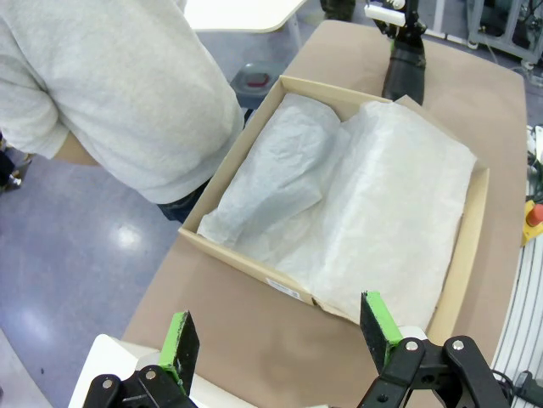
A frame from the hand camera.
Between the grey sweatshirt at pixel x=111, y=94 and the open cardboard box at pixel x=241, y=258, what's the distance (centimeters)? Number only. 32.1
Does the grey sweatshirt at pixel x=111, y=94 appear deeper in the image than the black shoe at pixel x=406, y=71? no
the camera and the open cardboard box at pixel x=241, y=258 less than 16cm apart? no
